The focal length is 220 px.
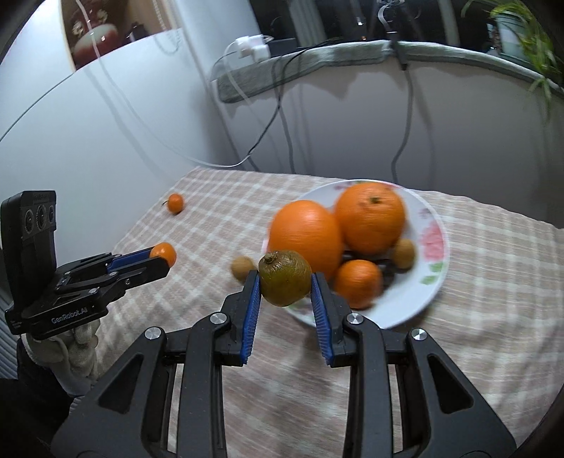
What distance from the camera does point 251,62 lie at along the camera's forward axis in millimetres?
404

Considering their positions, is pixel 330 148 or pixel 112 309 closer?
pixel 112 309

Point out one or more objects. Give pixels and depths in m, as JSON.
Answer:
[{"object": "plate", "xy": [405, 294], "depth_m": 0.151}, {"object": "checked tabletop", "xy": [197, 226], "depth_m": 0.334}]

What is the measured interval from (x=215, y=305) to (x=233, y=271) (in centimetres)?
4.4

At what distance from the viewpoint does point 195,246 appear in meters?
0.301

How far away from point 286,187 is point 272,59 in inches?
11.30

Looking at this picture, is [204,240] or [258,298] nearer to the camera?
[258,298]

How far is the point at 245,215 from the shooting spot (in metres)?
0.318

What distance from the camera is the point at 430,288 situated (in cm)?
13.6

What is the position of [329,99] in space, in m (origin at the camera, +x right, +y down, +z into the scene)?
(0.091, -0.244, 0.374)

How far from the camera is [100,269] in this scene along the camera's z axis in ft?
0.504

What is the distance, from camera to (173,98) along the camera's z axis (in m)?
0.429

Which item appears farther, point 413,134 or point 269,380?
point 413,134

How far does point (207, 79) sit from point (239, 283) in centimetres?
54.8

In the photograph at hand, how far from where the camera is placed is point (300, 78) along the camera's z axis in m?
0.369

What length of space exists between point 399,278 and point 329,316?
126 millimetres

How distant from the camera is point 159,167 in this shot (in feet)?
1.494

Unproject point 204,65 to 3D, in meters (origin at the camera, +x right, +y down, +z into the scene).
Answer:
(-0.218, -0.434, 0.453)
